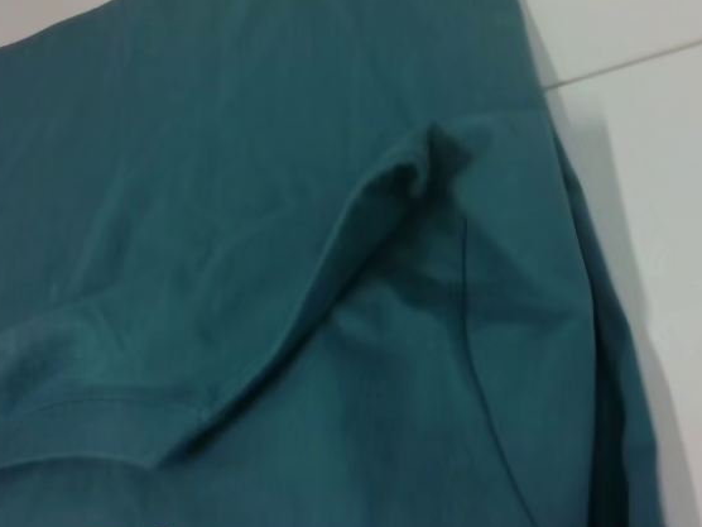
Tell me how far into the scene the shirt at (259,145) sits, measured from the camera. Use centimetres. 37.8 centimetres
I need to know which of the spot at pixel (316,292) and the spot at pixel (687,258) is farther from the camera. The spot at pixel (316,292)
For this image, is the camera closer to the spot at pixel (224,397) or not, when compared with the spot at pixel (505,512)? No
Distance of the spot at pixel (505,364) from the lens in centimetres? 26.3 centimetres
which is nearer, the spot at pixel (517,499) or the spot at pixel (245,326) The spot at pixel (517,499)
